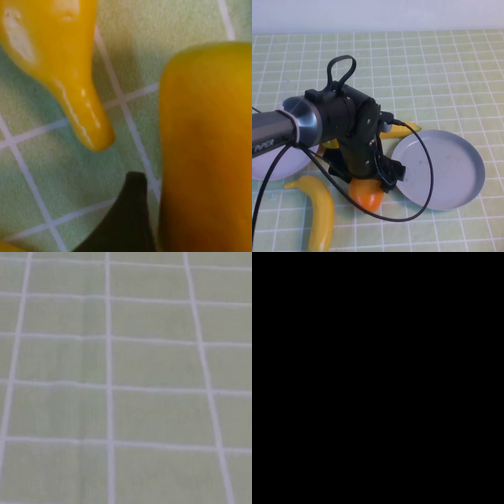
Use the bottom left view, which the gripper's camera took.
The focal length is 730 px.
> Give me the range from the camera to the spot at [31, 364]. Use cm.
40
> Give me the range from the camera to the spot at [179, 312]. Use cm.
45
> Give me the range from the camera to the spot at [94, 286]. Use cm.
47
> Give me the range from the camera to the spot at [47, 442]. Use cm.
35
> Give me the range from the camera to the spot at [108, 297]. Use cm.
46
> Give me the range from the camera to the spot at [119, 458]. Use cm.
34
